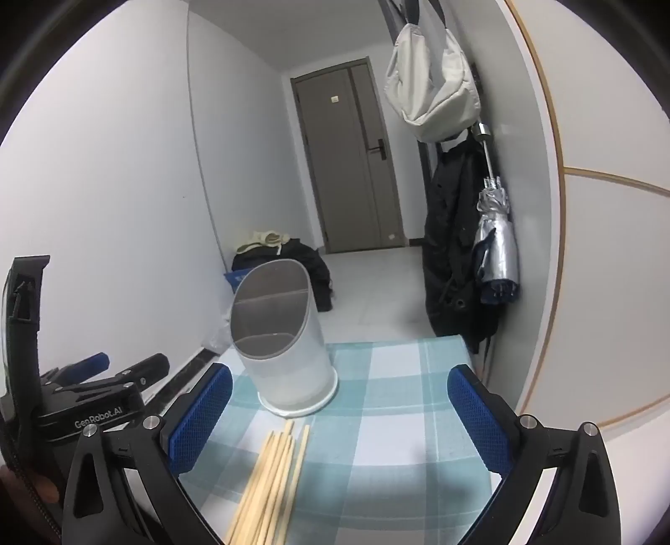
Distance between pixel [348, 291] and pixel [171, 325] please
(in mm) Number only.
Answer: 1130
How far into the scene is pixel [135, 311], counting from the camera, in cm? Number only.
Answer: 83.9
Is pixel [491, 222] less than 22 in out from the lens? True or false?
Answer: True.
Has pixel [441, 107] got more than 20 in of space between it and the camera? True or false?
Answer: False.
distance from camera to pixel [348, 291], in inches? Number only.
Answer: 68.7
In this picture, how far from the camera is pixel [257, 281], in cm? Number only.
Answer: 33.5
